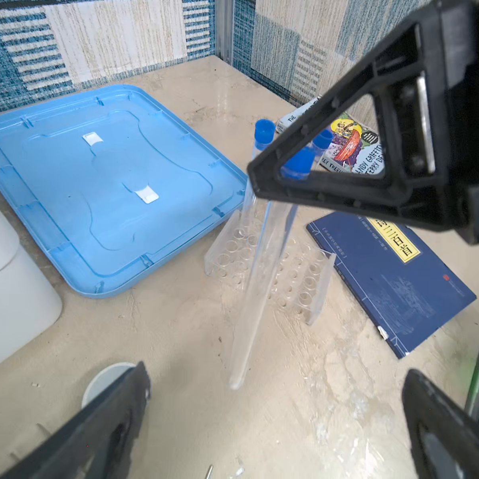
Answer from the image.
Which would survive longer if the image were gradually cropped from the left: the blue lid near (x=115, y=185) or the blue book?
the blue book
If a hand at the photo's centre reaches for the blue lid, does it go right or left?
left
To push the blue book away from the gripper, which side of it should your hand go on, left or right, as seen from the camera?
left
